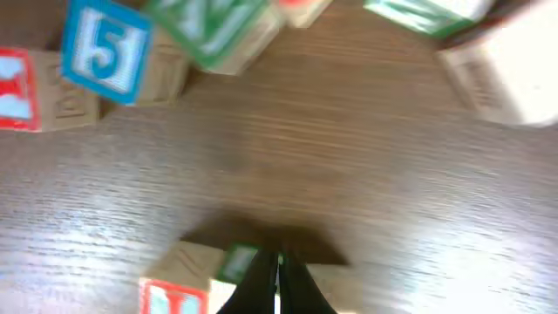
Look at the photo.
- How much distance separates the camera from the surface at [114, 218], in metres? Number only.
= 0.149
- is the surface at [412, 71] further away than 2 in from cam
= yes
